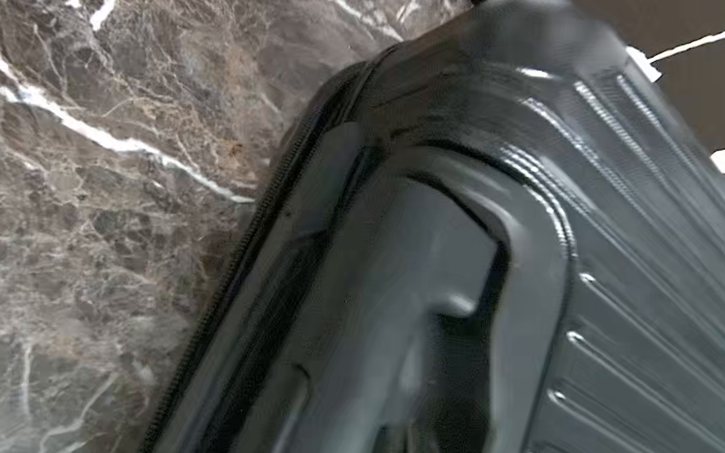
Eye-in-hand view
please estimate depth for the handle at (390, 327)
12.9 cm

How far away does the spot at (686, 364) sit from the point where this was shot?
18.8 cm

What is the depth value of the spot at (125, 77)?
27.9 cm

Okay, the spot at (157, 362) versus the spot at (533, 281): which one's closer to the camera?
the spot at (533, 281)

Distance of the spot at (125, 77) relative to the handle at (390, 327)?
24.3 cm

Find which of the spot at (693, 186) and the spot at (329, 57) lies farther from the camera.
the spot at (329, 57)

